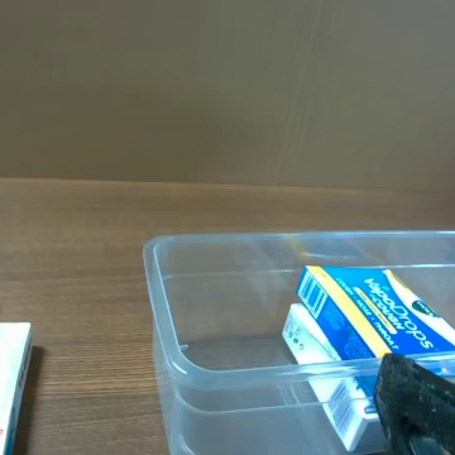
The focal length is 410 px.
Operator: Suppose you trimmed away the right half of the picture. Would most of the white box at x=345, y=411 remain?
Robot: No
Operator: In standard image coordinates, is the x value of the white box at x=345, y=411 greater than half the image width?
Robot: Yes
